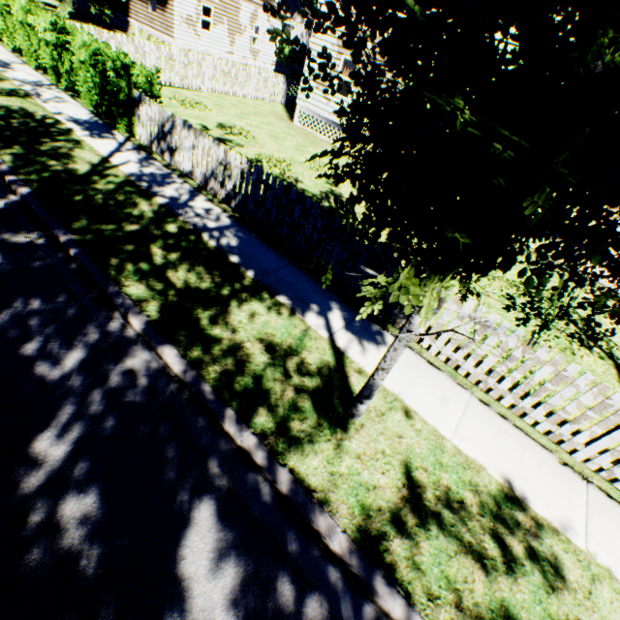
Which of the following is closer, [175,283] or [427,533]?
[427,533]

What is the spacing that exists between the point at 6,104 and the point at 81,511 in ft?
35.6

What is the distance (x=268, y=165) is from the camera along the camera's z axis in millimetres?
10734

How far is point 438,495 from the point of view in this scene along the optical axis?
3576mm

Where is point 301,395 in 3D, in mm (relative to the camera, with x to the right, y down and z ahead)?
(-108, 1121, 4055)

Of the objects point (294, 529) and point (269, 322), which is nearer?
point (294, 529)

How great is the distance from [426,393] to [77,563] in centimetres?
433

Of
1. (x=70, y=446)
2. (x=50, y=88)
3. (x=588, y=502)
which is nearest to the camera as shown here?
(x=70, y=446)

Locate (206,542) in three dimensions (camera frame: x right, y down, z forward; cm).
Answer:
(-92, 207, 276)

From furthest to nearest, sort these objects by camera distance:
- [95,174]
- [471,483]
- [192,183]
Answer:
[192,183], [95,174], [471,483]

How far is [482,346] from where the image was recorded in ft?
16.2

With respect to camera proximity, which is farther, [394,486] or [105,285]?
[105,285]

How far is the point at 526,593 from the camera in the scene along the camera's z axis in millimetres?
3084

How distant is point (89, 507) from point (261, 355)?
2.34m

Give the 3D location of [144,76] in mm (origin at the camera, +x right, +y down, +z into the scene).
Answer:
(-4446, -6297, 8344)

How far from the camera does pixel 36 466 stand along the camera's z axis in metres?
2.81

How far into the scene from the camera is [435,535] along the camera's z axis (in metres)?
3.24

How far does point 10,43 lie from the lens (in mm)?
11586

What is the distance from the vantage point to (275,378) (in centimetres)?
414

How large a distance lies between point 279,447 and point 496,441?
318 cm

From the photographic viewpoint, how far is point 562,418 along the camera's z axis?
4594mm

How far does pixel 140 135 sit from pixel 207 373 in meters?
8.40

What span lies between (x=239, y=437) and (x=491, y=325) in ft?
13.0
